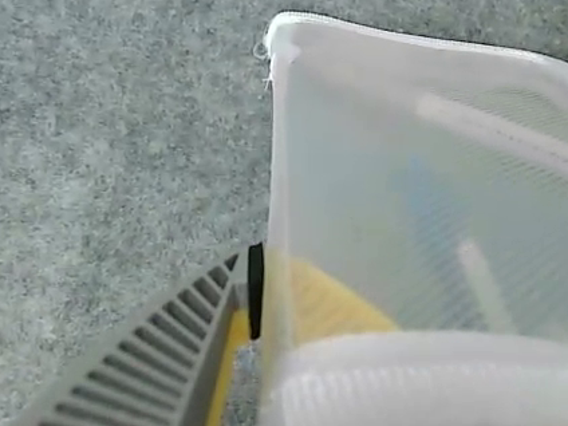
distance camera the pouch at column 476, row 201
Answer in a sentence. Seen from the camera, the pouch at column 476, row 201 lies at a depth of 18.6 cm.
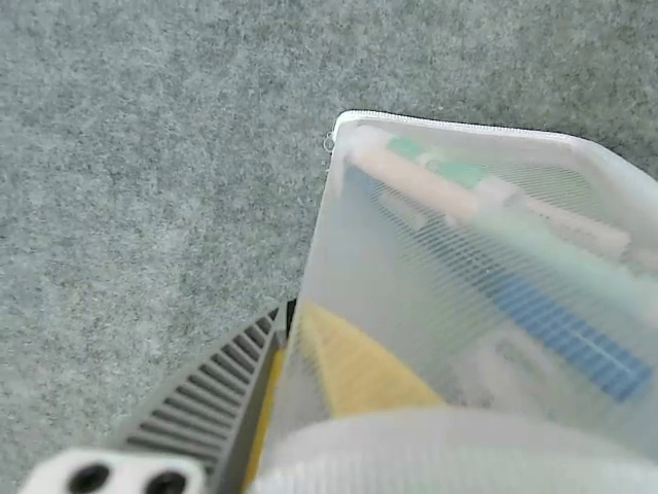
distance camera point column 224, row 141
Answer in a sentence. Seen from the camera, point column 224, row 141 lies at a depth of 20.8 cm.
